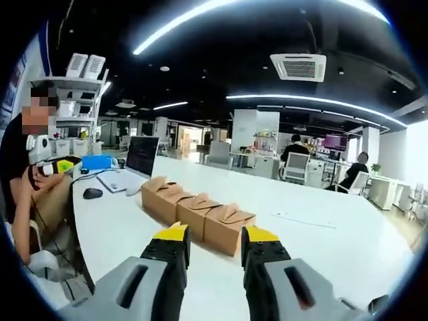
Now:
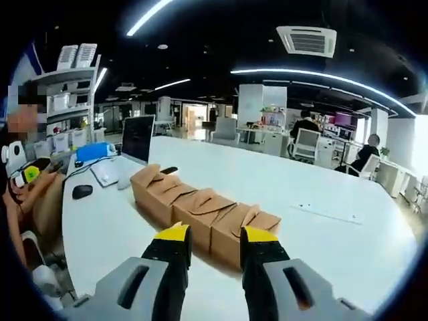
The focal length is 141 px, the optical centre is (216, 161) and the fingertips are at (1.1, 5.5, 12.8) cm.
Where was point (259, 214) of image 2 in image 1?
[239, 211]
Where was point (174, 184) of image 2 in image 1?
[178, 191]
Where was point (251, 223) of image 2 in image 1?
[233, 215]
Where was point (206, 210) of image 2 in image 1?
[201, 206]
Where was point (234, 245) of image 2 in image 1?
[223, 229]
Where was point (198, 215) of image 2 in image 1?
[195, 210]
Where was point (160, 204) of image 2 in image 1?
[167, 203]
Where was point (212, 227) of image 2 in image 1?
[206, 216]
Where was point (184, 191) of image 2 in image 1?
[185, 196]
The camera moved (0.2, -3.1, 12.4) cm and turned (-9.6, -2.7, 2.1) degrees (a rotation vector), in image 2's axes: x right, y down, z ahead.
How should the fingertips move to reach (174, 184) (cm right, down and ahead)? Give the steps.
Same point in image 1: (178, 191)
Lens distortion: small
Without the rotation = (178, 191) rotated by (9.6, 2.7, -2.1) degrees = (186, 168)
Disparity in y = 168 - 184 = -16 px
Pixels from centre = 168 - 161 = 7 px
Depth = (focal length · move down - pixels from centre · move ahead) / disparity = (141 · (-3.1) - 7 · 12.4) / (-16) = (-437.1 - 86.8) / (-16) = -523.9 / (-16) = 32.7 cm
Right of the camera ≈ -9.9 cm
Down from the camera ≈ 5.8 cm
From the fingertips = (right, down, depth) - fingertips = (-9.9, 5.8, 32.7) - (1.1, 5.5, 12.8) = (-11.0, 0.3, 19.9) cm
Would closing now pinch that exact spot? no
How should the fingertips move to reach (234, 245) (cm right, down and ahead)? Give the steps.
Same point in image 1: (223, 229)
Lens distortion: too large to triangulate
Depth ≈ 19.4 cm
Right of the camera ≈ 2.9 cm
Down from the camera ≈ 13.3 cm
From the fingertips = (right, down, depth) - fingertips = (2.9, 13.3, 19.4) - (1.1, 5.5, 12.8) = (1.8, 7.8, 6.6) cm
Would closing now pinch that exact spot? no
